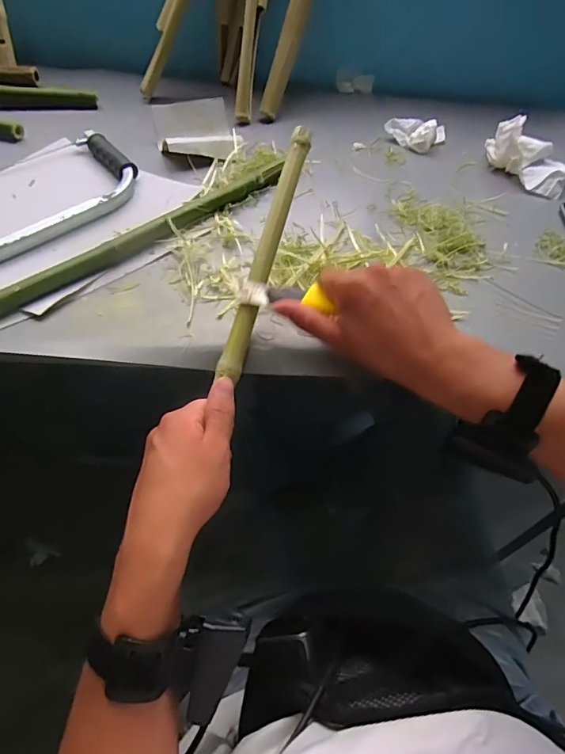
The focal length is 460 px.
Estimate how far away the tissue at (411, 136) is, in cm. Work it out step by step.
Edges: (384, 131), (445, 134)
Physical size ≈ 9.4 cm
Size in pixels = √((445 - 384)² + (134 - 131)²) = 61 px
Depth = focal length · physical size / size in pixels = 460 · 9.4 / 61 = 70.9 cm
